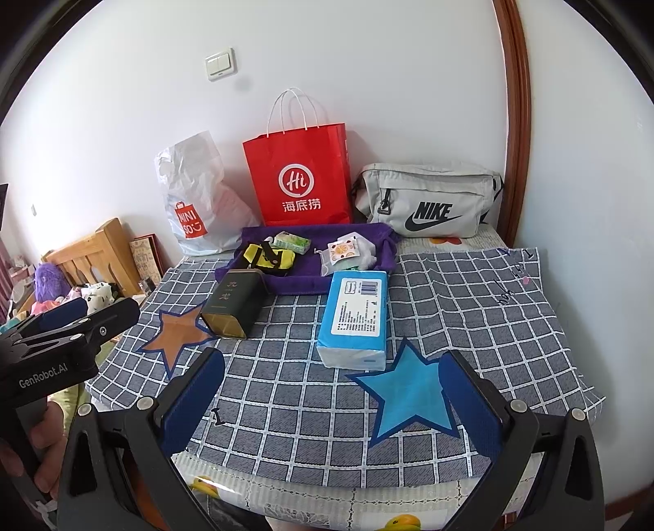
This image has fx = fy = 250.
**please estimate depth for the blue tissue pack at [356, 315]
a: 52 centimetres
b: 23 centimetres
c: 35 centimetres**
c

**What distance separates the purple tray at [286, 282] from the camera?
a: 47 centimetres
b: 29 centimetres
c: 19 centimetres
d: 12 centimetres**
a

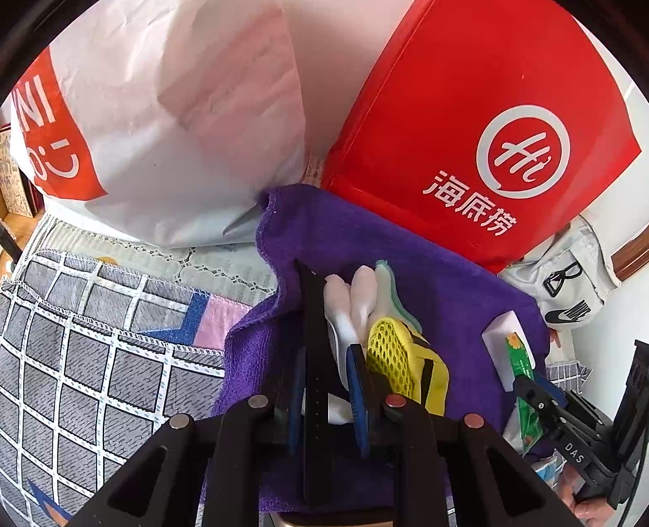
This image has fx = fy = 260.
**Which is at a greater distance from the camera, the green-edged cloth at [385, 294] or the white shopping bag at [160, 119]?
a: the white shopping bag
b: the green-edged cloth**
b

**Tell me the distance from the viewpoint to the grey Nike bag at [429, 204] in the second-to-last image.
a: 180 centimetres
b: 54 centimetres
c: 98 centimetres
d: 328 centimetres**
b

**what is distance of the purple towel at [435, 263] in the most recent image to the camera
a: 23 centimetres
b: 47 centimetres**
a

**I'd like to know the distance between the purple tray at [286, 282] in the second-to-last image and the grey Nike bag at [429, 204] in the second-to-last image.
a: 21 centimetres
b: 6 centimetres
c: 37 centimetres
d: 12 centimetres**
c

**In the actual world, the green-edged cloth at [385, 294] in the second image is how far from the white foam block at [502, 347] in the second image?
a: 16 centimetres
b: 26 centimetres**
a

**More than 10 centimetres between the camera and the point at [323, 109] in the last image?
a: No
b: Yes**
b

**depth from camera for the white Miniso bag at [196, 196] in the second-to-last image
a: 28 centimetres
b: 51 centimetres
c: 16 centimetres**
b

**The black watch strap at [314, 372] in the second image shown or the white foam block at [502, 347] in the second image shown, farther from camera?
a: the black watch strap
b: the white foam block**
b

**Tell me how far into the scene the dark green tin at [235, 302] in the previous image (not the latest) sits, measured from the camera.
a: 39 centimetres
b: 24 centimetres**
a

